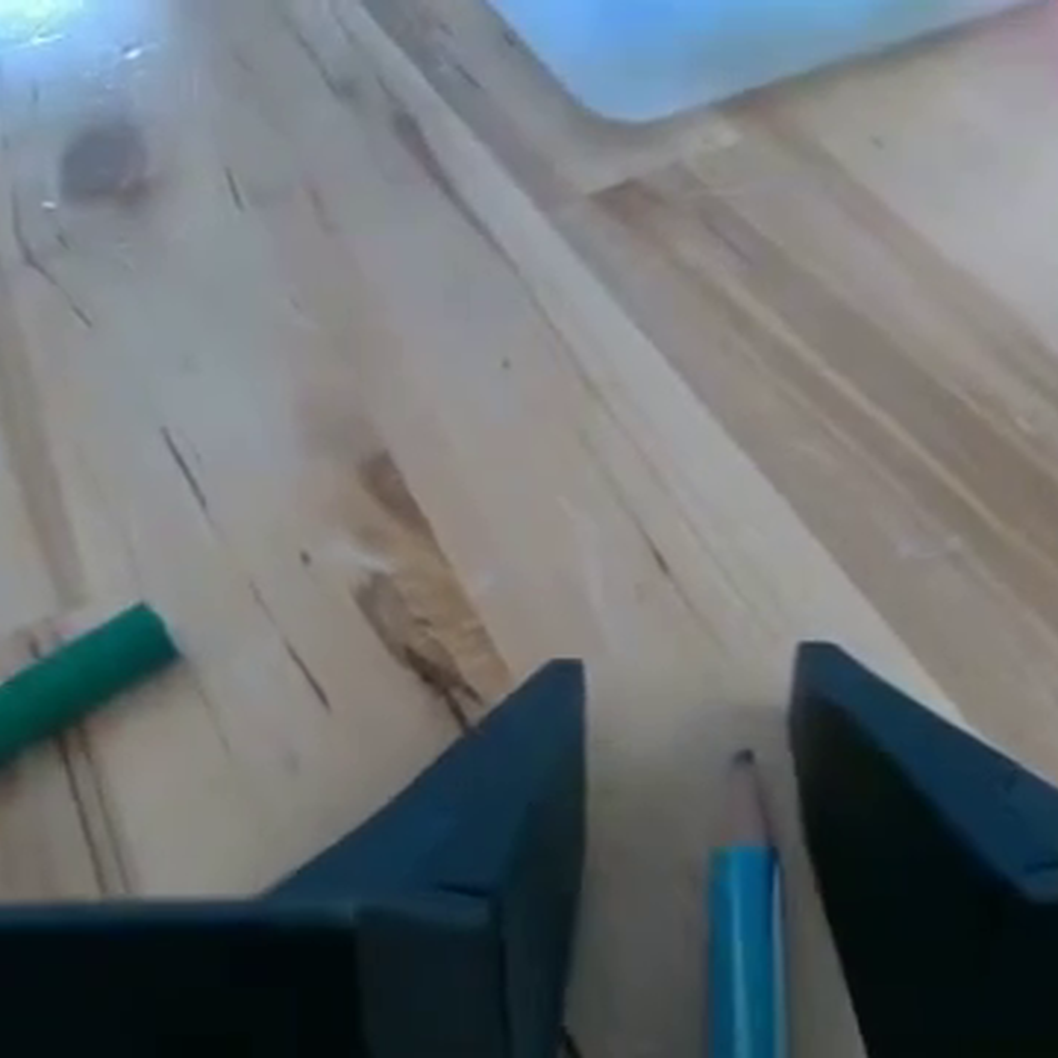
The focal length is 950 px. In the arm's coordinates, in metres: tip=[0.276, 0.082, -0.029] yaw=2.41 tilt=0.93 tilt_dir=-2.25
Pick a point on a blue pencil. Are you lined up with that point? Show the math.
Blue pencil: at (747, 941)
Spot straight below the gripper: (690, 693)
Offset right in the picture ~ 0.004 m
Offset up in the picture ~ -0.027 m
Picture right, in the arm's axes = (cos(yaw), sin(yaw)) = (cos(2.41), sin(2.41)) = (-0.744, 0.668)
Picture up, in the arm's axes = (-sin(yaw), cos(yaw)) = (-0.668, -0.744)
Move = offset right * picture right + offset up * picture up = 0.004 * (-0.744, 0.668) + (-0.027) * (-0.668, -0.744) = (0.015, 0.023) m
Target = tip + move = (0.276, 0.082) + (0.015, 0.023) = (0.291, 0.105) m
Distance to move = sqrt(0.015**2 + 0.023**2) = 0.027 m
Lined up (within 0.02 m)? 0.027 >= 0.02, so no
